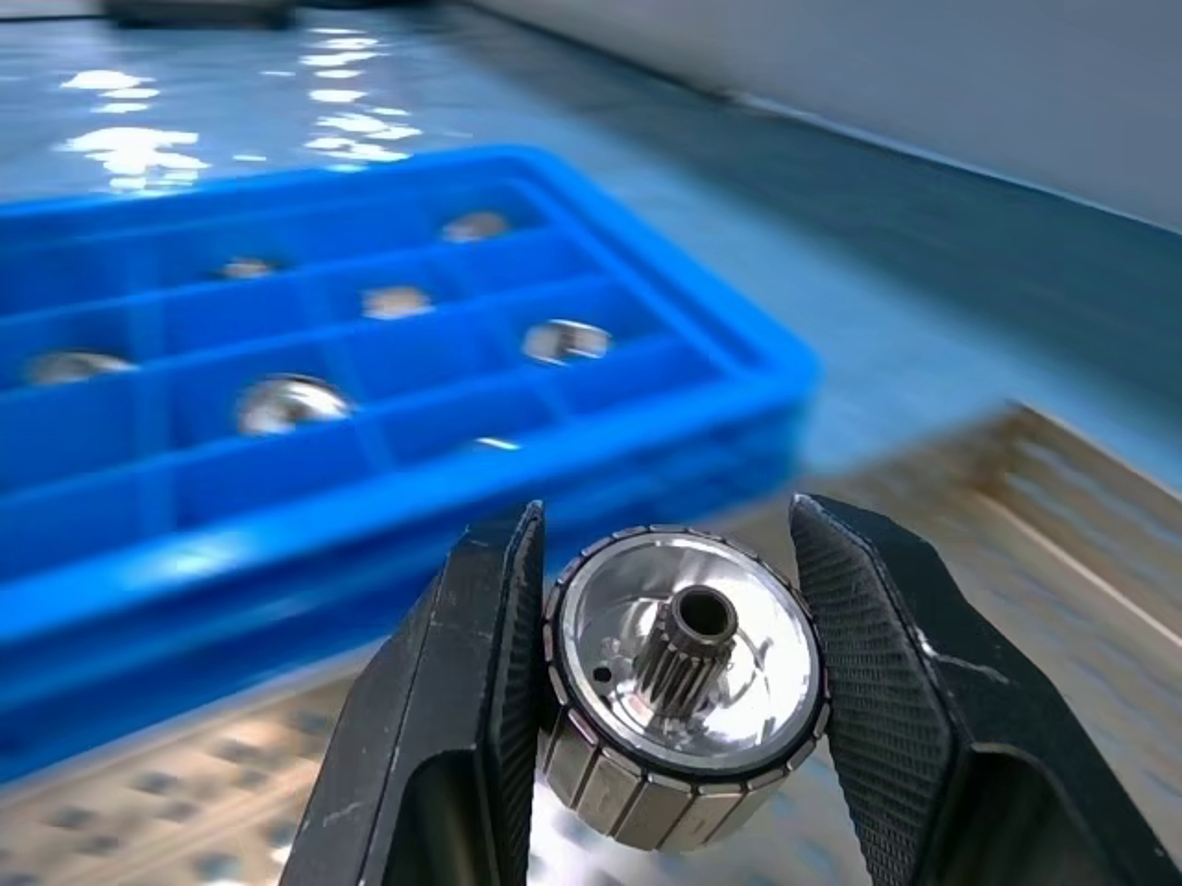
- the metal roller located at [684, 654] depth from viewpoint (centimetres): 8
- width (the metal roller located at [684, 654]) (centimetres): 3
